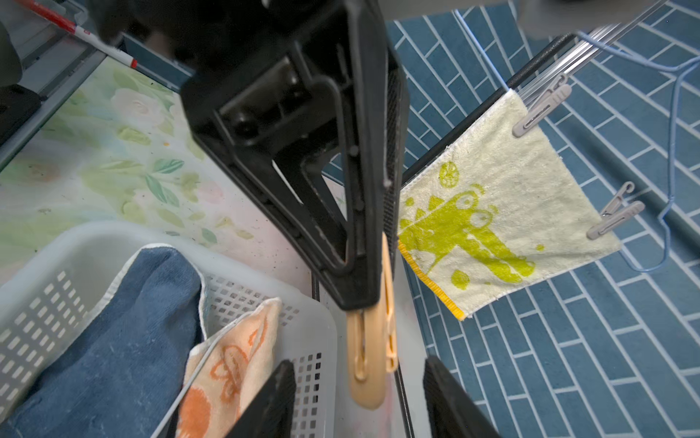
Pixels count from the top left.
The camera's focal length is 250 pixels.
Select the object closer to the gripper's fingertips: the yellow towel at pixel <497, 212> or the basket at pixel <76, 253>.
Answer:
The basket
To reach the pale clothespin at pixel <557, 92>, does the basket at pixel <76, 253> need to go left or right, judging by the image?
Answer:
Right
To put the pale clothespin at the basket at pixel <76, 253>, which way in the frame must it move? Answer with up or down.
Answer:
Down
